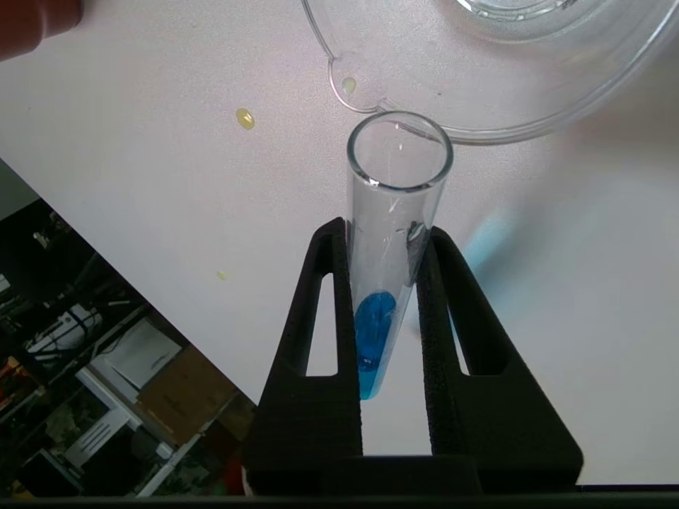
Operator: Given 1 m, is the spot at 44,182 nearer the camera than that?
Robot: yes
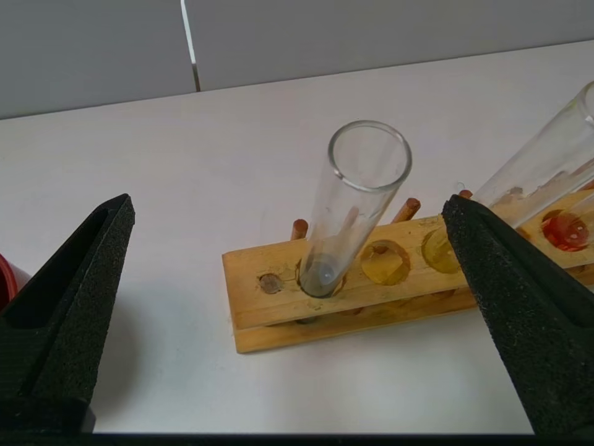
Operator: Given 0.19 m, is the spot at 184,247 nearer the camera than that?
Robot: no
